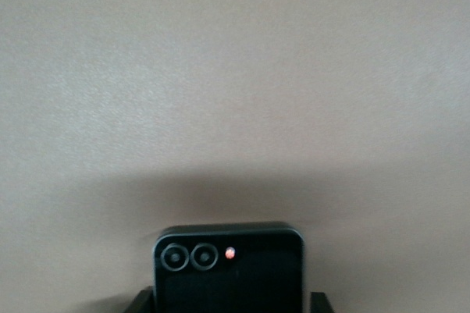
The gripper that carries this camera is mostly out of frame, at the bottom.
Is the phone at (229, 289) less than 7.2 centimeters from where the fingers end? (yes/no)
yes
